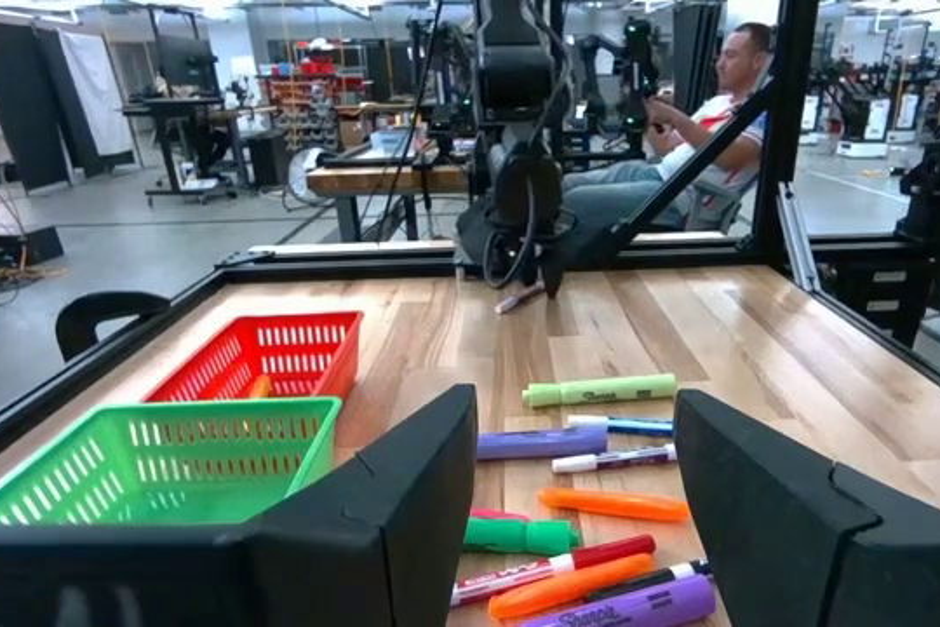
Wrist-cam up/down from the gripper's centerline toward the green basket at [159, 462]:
Down
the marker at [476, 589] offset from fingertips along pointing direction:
12.1 centimeters
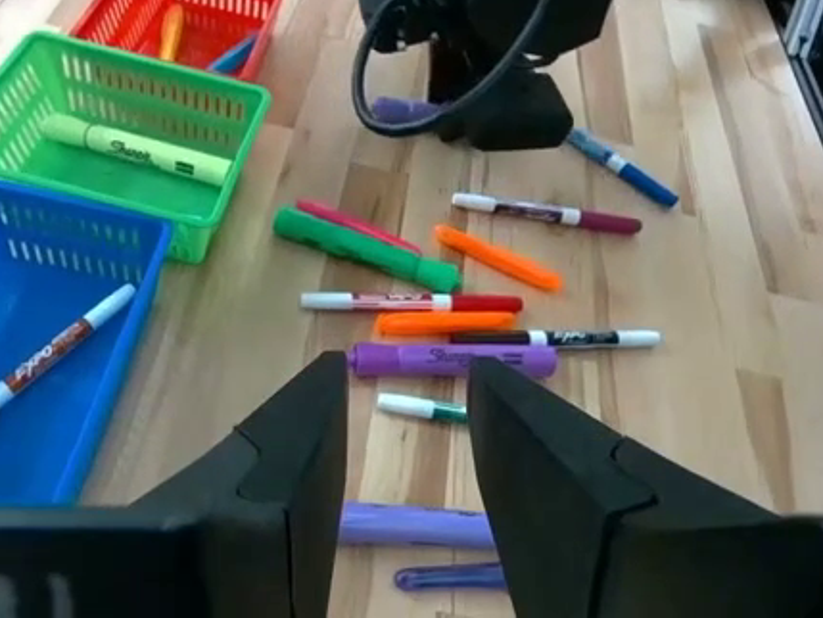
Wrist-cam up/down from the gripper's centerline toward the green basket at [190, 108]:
Up
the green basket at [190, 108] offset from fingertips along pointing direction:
31.5 centimeters
